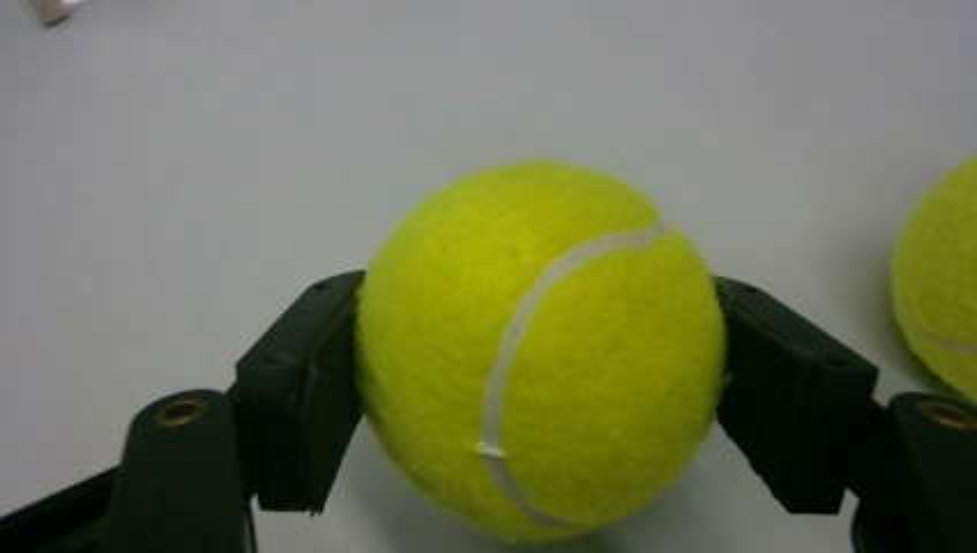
Prompt: Teleop here, how wide is the yellow-green tennis ball @ (540, 330) so I can set the jaws? (in mm) A rough figure will do. Just the number.
Response: 57

